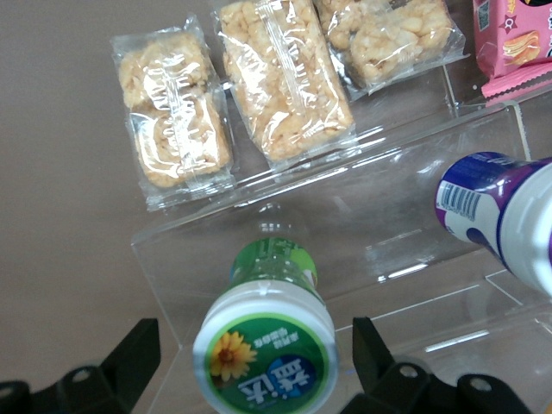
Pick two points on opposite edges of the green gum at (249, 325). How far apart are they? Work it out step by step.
True size ≈ 4.9 cm
Edge pixels: (201, 325), (333, 325)
Size in pixels = 333 - 201 = 132 px
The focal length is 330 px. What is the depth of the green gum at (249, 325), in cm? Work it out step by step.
Depth = focal length * true size / size in pixels = 330 * 4.9 / 132 = 12.3 cm
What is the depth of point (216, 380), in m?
0.122
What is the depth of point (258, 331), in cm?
11.7
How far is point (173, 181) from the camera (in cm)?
22.6
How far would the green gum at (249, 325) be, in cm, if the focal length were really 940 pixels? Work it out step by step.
Depth = focal length * true size / size in pixels = 940 * 4.9 / 132 = 34.9 cm
